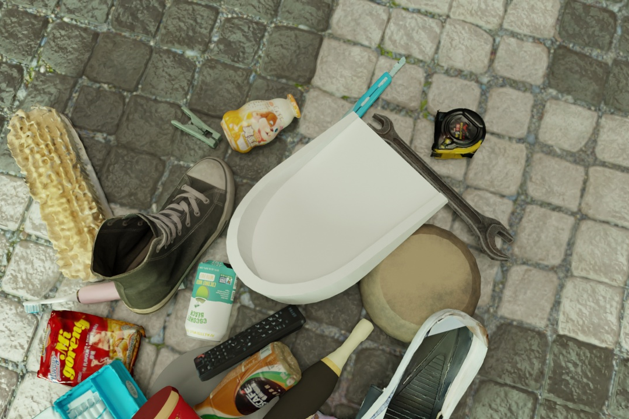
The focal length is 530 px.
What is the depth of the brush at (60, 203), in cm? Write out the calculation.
Edge pixels: (24, 110), (96, 280)
Physical size across the view ≈ 25.7 cm
Size in pixels = √((96 − 24)² + (280 − 110)²) = 185 px
Depth = focal length × physical size / size in pixels = 530 × 25.7 / 185 = 73.6 cm
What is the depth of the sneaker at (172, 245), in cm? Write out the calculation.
Edge pixels: (231, 171), (114, 292)
Physical size across the view ≈ 21.7 cm
Size in pixels = √((231 − 114)² + (292 − 171)²) = 168 px
Depth = focal length × physical size / size in pixels = 530 × 21.7 / 168 = 68.5 cm
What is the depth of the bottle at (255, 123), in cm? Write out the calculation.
Edge pixels: (226, 137), (297, 104)
Physical size across the view ≈ 11.1 cm
Size in pixels = √((297 − 226)² + (137 − 104)²) = 78 px
Depth = focal length × physical size / size in pixels = 530 × 11.1 / 78 = 75.4 cm
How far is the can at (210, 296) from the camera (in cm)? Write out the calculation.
Edge pixels: (219, 261), (202, 340)
Physical size across the view ≈ 10.6 cm
Size in pixels = √((219 − 202)² + (340 − 261)²) = 81 px
Depth = focal length × physical size / size in pixels = 530 × 10.6 / 81 = 69.4 cm
